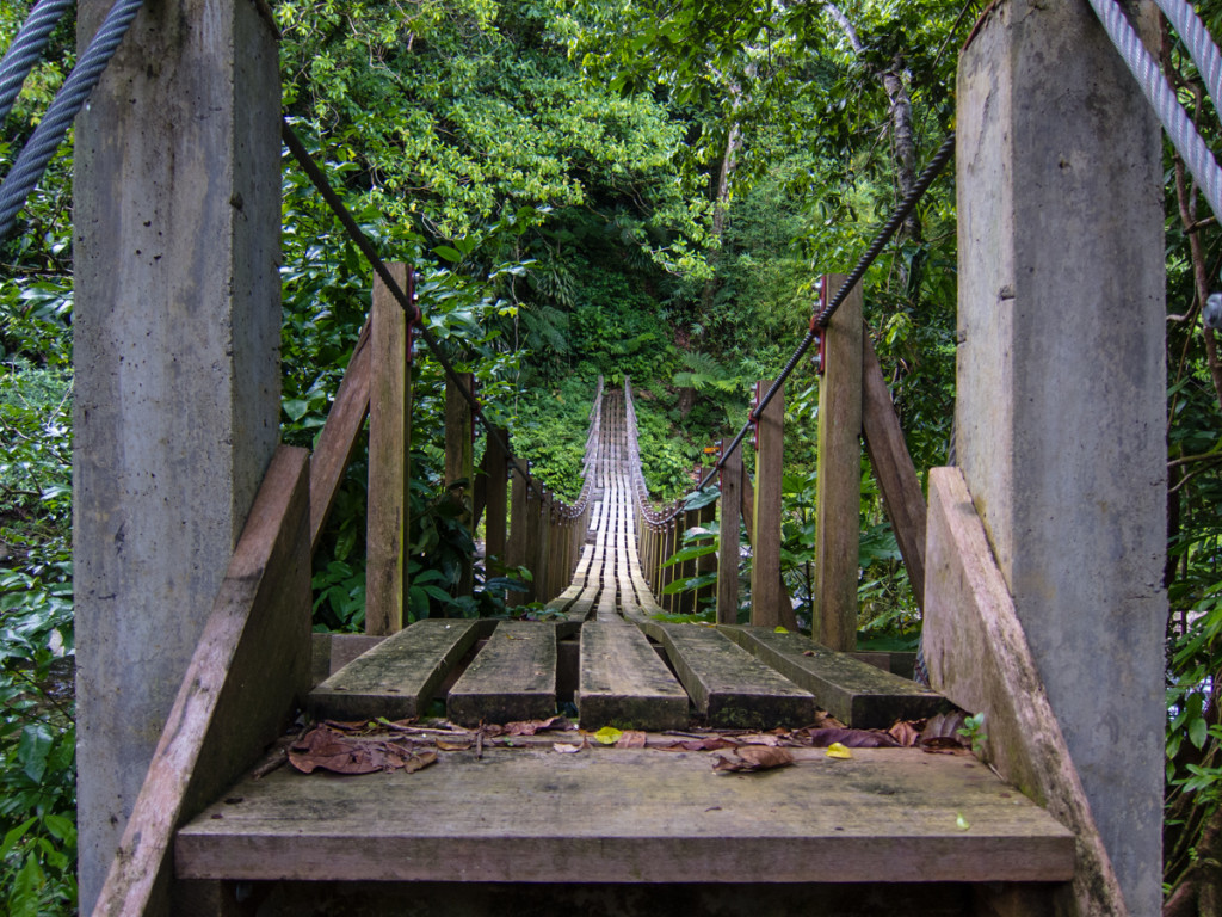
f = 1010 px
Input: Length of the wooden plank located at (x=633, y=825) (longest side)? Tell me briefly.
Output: Approximately 3.1 feet.
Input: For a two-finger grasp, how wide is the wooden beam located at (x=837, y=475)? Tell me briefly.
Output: Around 0.3 feet across.
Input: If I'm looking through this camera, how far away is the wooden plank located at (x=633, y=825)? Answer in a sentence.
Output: It's roughly 3.5 feet from the lens.
